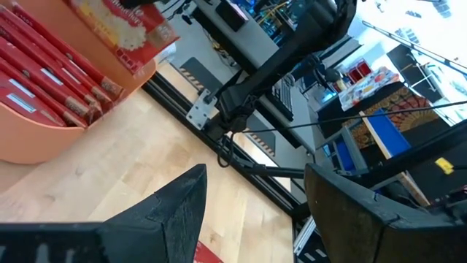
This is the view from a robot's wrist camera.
Query: If the end effector should aim straight at the popcorn bag at (135, 32), what in-plane move is needed?
Result: Shift 158 mm left and 77 mm up.
Query: how far is the popcorn bag at (135, 32) in front of gripper along the direction its pointing
Result: Roughly 276 mm.
